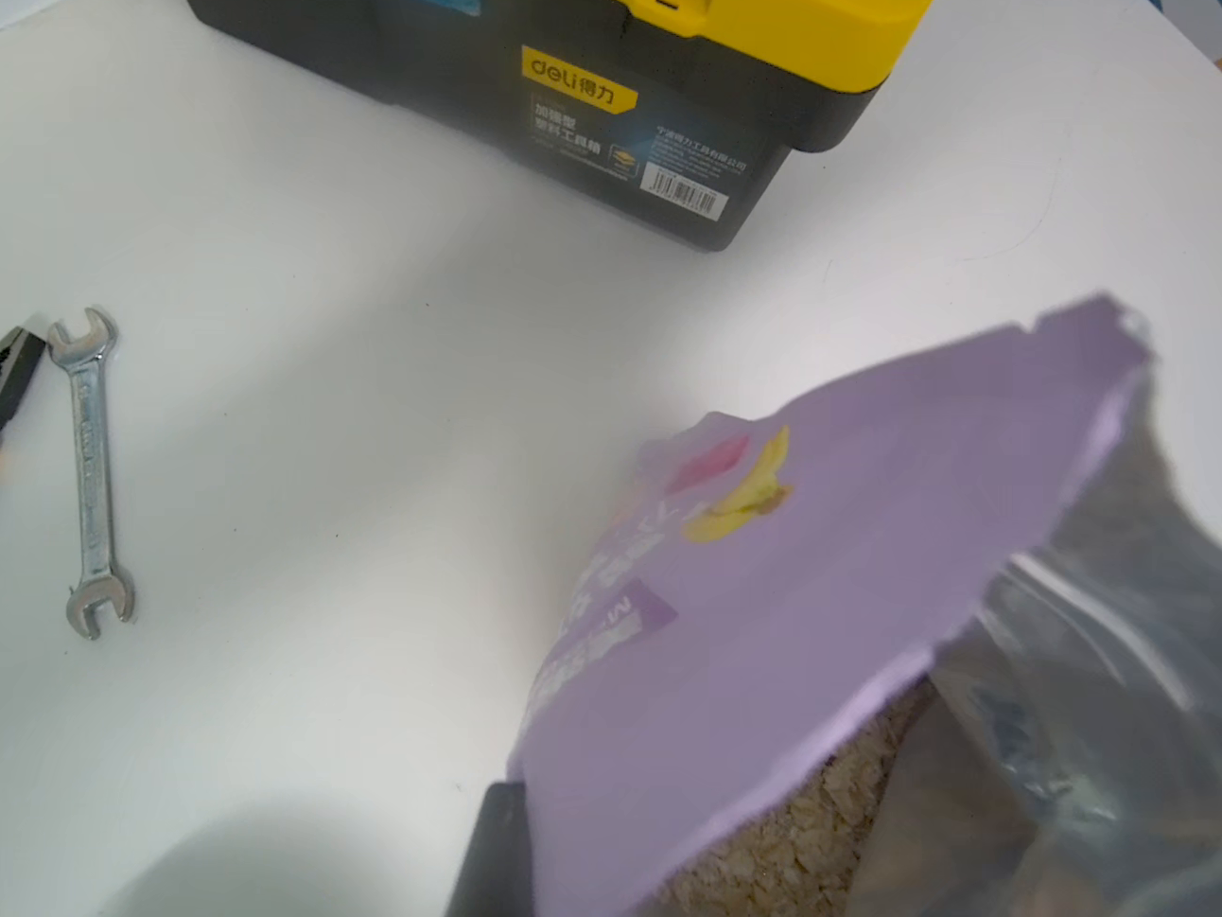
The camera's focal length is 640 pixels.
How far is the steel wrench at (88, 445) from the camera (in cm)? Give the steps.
Real size ≈ 12.5 cm
Edge pixels: (81, 335), (100, 606)
Size in pixels = √((100 − 81)² + (606 − 335)²) = 272 px
Depth = focal length × real size ÷ size in pixels = 640 × 12.5 ÷ 272 = 29.4 cm
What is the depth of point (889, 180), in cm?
36.2
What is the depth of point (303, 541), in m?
0.300
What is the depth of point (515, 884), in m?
0.072
